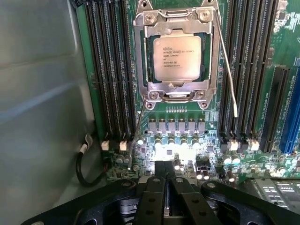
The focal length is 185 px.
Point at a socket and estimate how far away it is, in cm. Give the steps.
Location: (148, 91)
Opposite edges: (179, 9), (186, 102)
Size in pixels = sqrt((186 - 179)**2 + (102 - 9)**2) = 93 px
Physical size ~ 8.5 cm
Distance from the camera = focal length * physical size / size in pixels = 185 * 8.5 / 93 = 16.9 cm
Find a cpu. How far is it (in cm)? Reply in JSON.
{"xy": [177, 57], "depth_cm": 16.9}
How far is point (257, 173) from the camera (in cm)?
22.0
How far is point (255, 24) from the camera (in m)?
0.157
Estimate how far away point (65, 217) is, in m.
0.073
